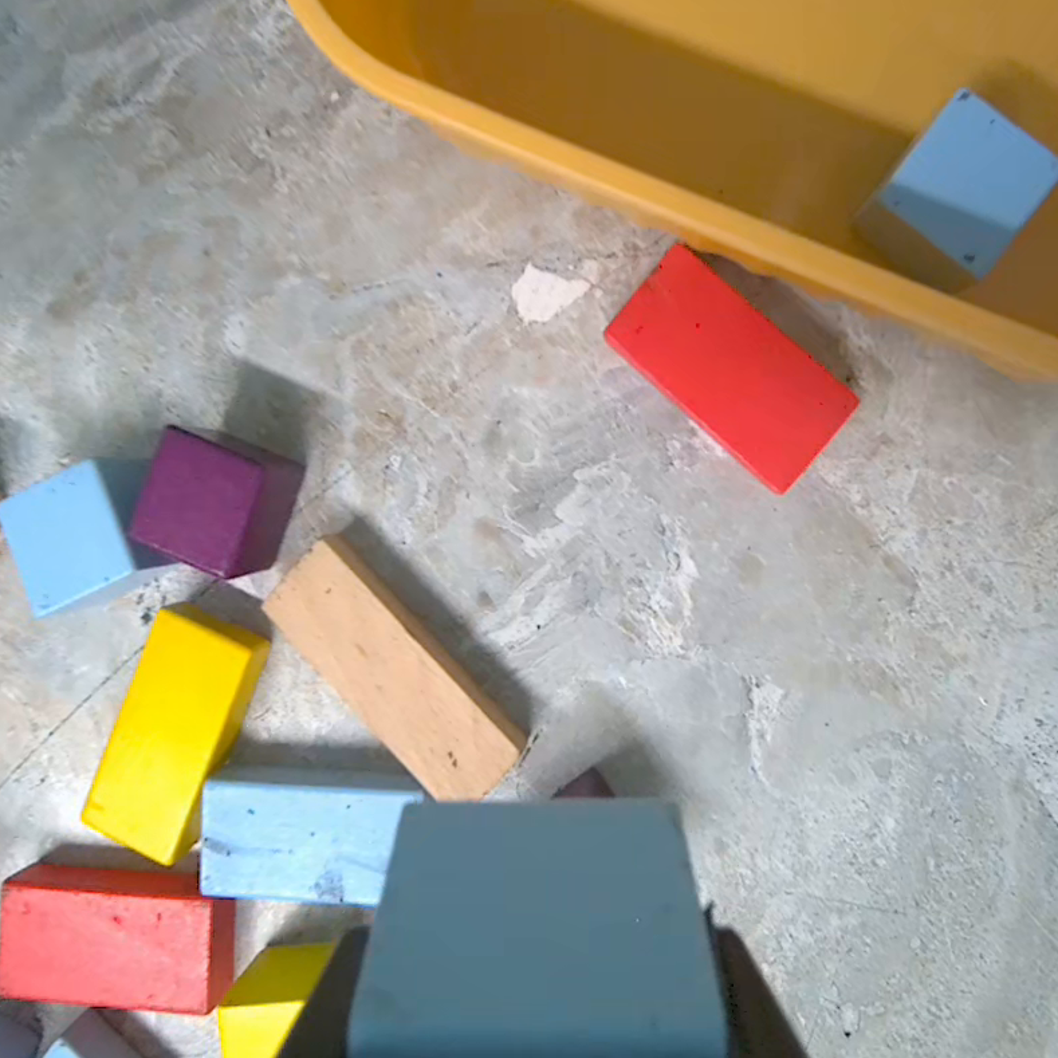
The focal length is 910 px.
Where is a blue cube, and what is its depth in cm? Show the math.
Position in the image: (78, 559)
Edges: (64, 470), (113, 598)
Apparent size = √((113 - 64)² + (598 - 470)²) = 137 px
Real size ≈ 3.2 cm
Depth = focal length · real size / apparent size = 910 · 3.2 / 137 = 21.3 cm
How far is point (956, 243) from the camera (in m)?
0.207
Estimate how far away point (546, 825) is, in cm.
8.7
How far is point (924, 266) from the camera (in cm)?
22.1
